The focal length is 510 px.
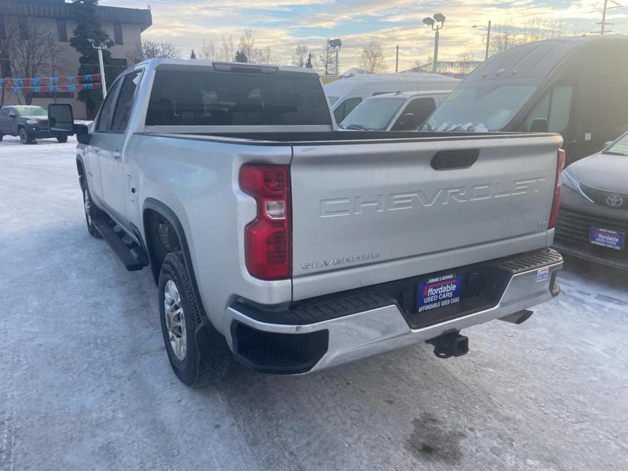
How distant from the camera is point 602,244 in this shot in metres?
4.92

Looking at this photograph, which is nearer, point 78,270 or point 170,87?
point 170,87

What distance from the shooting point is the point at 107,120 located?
5.43 meters

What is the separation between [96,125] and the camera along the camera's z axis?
19.8 feet

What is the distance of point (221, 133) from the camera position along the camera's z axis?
4.10m

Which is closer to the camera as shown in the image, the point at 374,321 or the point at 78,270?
the point at 374,321

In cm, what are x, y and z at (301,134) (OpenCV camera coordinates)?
(-11, -88, 439)

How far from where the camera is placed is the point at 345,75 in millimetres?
31328

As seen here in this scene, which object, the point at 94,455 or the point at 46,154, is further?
the point at 46,154

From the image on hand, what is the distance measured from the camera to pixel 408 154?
2.55m

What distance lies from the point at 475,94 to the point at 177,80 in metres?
4.99

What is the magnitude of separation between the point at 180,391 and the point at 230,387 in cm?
32

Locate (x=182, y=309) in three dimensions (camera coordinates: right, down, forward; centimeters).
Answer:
(-80, 45, 311)

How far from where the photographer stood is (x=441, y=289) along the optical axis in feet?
9.49

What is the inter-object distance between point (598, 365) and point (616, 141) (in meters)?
3.44

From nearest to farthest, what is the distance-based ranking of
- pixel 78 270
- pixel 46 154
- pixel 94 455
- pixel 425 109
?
pixel 94 455 → pixel 78 270 → pixel 425 109 → pixel 46 154

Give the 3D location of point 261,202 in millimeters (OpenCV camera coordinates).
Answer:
(-237, -148, 2287)

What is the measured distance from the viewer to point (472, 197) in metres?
2.86

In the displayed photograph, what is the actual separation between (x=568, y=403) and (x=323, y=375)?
1546 millimetres

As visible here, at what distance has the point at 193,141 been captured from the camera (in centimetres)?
283

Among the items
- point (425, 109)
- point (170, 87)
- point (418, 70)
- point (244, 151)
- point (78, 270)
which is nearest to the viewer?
point (244, 151)

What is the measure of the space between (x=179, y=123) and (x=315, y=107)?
1376 millimetres

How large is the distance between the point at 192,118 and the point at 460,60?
3638 centimetres
